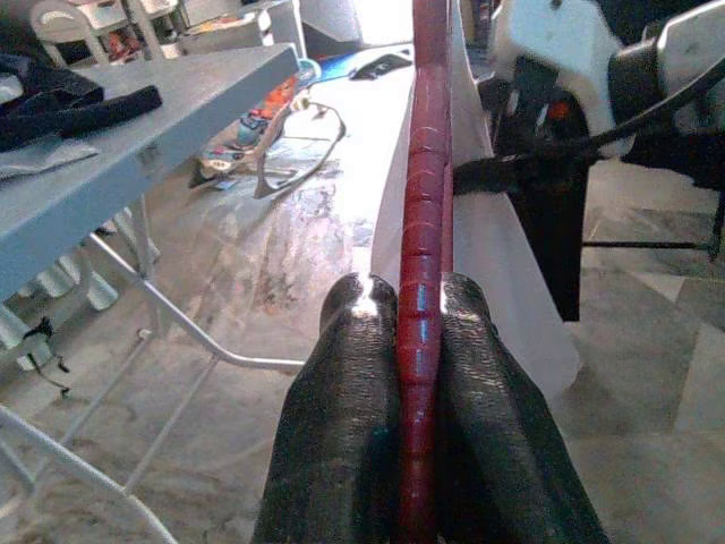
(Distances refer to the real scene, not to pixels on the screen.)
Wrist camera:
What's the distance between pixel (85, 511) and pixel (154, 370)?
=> 34.7 cm
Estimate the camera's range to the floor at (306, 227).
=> 160.4 cm
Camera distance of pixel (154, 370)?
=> 119.3 cm
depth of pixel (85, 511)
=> 94.0 cm
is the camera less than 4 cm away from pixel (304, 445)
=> no
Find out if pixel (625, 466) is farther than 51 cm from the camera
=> yes
